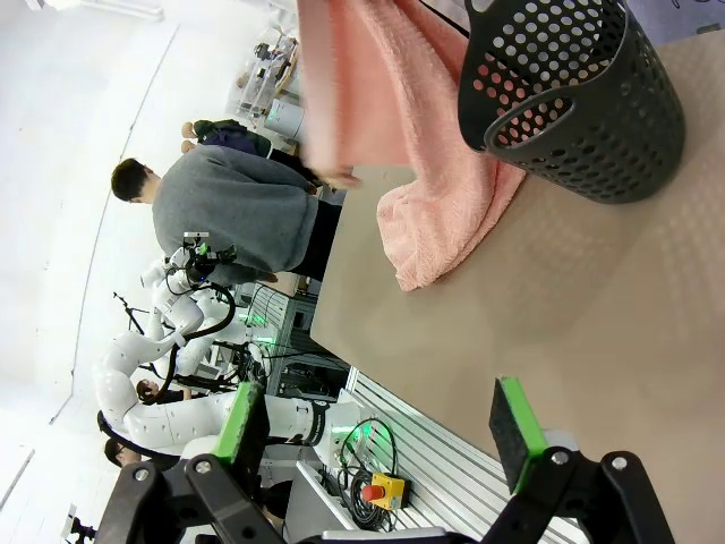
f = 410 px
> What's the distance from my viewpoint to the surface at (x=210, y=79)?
384.9 cm
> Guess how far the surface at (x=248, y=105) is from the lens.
401.6 cm
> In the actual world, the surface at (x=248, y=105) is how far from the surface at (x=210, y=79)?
54.2 cm
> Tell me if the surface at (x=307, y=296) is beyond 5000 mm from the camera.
nope
